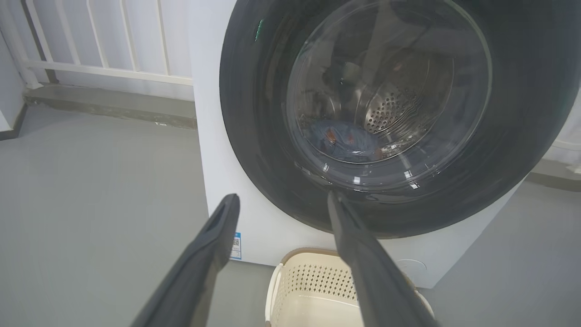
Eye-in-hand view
**I'd like to know how much farther the spot at column 72, row 18 is than the spot at column 133, row 238 from where the camera is. (Unit: mm)**
roughly 320 millimeters

**When you look at this photo, can you tell me which of the two, the spot at column 267, row 196 or the white railing at column 100, row 45, is positioned farther away from the camera that took it?**
the white railing at column 100, row 45

**Tell which is farther away: the spot at column 68, row 253 or the spot at column 55, row 131.**
the spot at column 55, row 131

**At what distance from the camera does the spot at column 62, row 234 appear, in mm?**
roughly 583 millimeters

